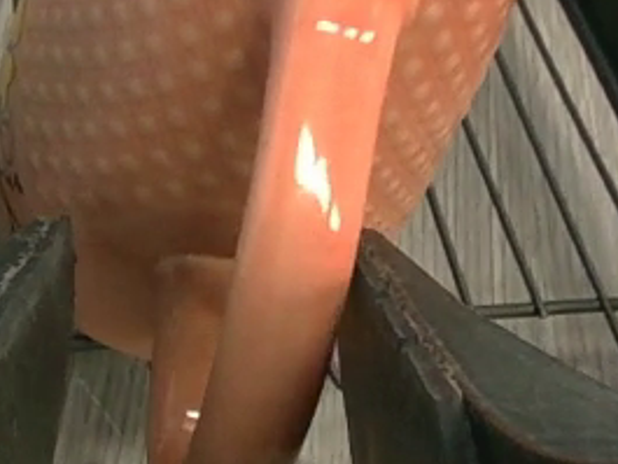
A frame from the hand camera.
What is the true 3D distance from the surface at <101, 185> to the surface at <295, 385>? (in cm) Round it. Reply in plain English.
~4 centimetres
How far do you reckon the surface at <19, 241> is from the surface at <402, 129>? (in cm) Round it. Reply in plain English.
Close to 5 centimetres.
What's the camera's distance to the surface at <101, 185>? (in cm) Round it. Reply in plain English.
14 centimetres.
